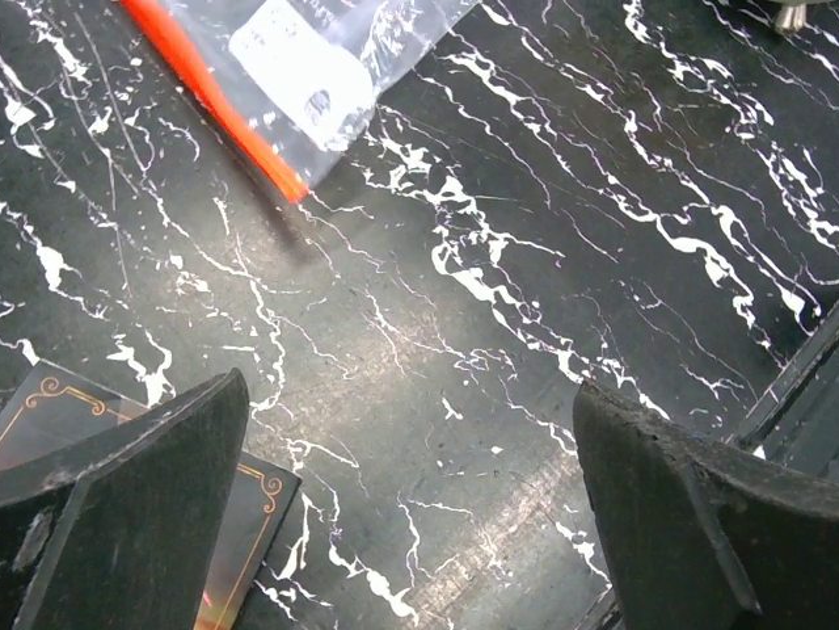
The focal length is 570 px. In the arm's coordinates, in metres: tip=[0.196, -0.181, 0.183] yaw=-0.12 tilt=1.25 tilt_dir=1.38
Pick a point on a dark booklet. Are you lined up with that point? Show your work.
Dark booklet: pixel (59, 410)
Spot straight below the gripper: (347, 469)
Error right in the image ≈ -0.146 m
Error up in the image ≈ 0.023 m
Image right, in the arm's axes = (cos(yaw), sin(yaw)) = (cos(-0.12), sin(-0.12)) = (0.993, -0.120)
Image up, in the arm's axes = (-sin(yaw), cos(yaw)) = (0.120, 0.993)
Move = error right × image right + error up × image up = -0.146 × (0.993, -0.120) + 0.023 × (0.120, 0.993) = (-0.142, 0.040) m
New position = tip + move = (0.196, -0.181) + (-0.142, 0.040) = (0.054, -0.141) m
Distance to move = √((-0.142)² + 0.040²) = 0.148 m
Lined up (within 0.02 m)? 0.148 ≥ 0.02, so no
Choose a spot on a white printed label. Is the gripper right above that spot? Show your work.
White printed label: pixel (315, 79)
Spot straight below the gripper: (347, 469)
Error right in the image ≈ -0.035 m
Error up in the image ≈ 0.261 m
Image right, in the arm's axes = (cos(yaw), sin(yaw)) = (cos(-0.12), sin(-0.12)) = (0.993, -0.120)
Image up, in the arm's axes = (-sin(yaw), cos(yaw)) = (0.120, 0.993)
Move = error right × image right + error up × image up = -0.035 × (0.993, -0.120) + 0.261 × (0.120, 0.993) = (-0.003, 0.263) m
New position = tip + move = (0.196, -0.181) + (-0.003, 0.263) = (0.193, 0.082) m
Distance to move = √((-0.003)² + 0.263²) = 0.263 m
Lined up (within 0.02 m)? 0.263 ≥ 0.02, so no
